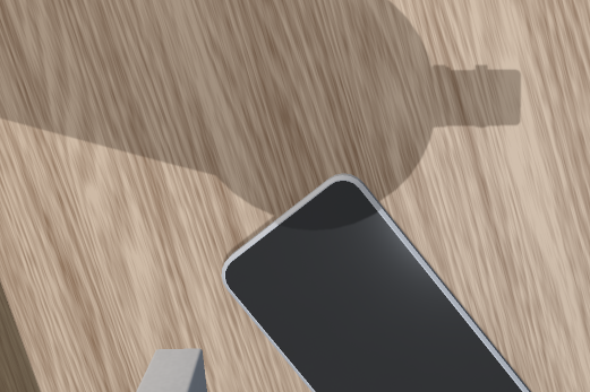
Prompt: Report fingertip-to-phone range. [cm] Round it.
Response: 17 cm

